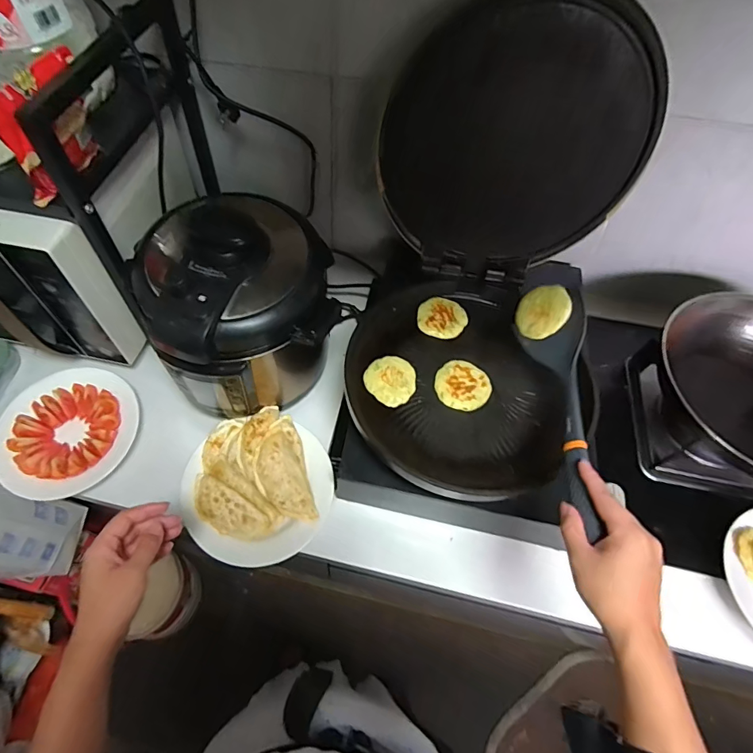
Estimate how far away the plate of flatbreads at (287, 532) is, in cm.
65.7
